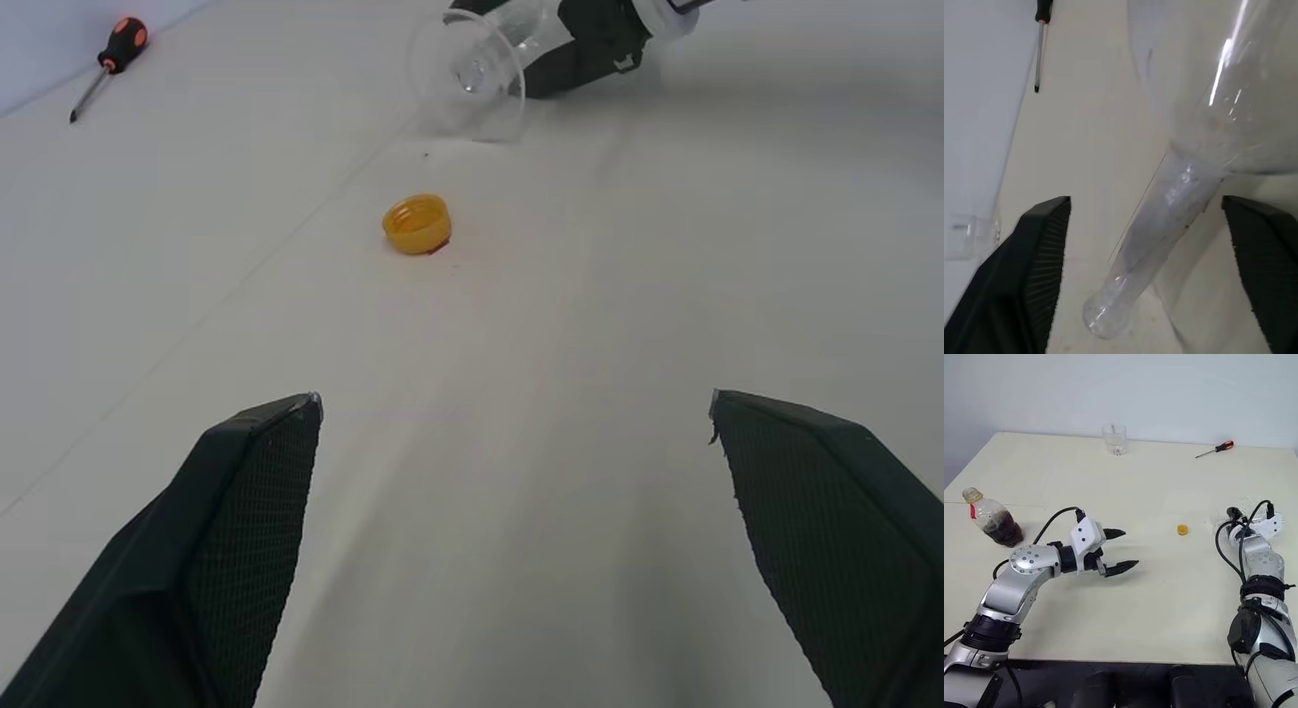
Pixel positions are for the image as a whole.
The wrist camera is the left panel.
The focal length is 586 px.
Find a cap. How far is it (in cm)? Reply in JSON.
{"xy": [418, 224], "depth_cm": 28.5}
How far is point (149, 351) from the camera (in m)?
0.255
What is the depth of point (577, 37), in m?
0.303
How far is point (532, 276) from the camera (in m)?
0.249
